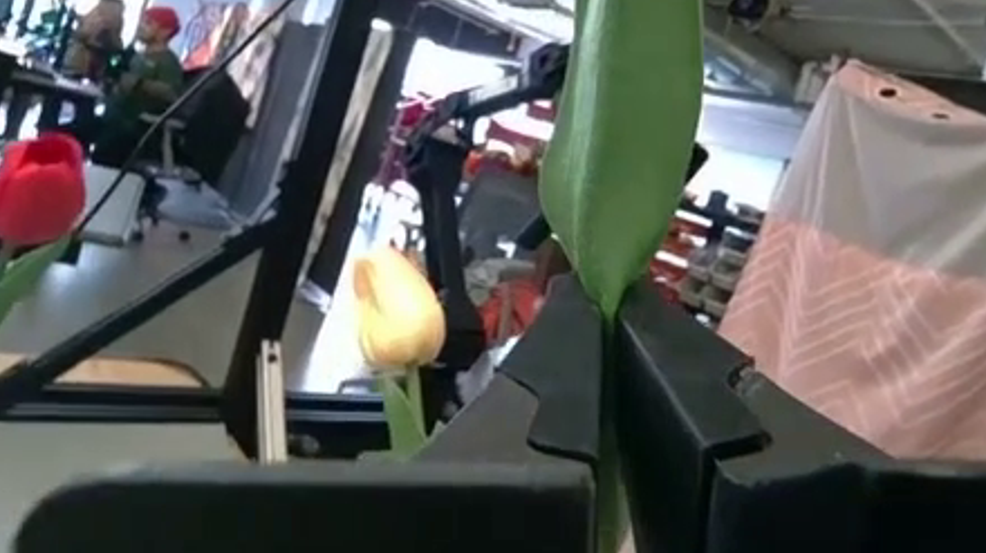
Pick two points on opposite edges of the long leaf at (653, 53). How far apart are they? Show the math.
Real size ≈ 1.7 cm
Edge pixels: (579, 40), (700, 62)
Apparent size = sqrt((700 - 579)^2 + (62 - 40)^2) = 123 px
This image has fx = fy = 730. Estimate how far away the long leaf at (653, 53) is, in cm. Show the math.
Distance from the camera = focal length * real size / apparent size = 730 * 1.7 / 123 = 10.1 cm
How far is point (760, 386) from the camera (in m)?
0.071
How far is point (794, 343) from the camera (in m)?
2.004
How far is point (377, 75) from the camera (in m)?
4.385
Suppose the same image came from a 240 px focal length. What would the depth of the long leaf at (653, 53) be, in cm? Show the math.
Distance from the camera = focal length * real size / apparent size = 240 * 1.7 / 123 = 3.3 cm
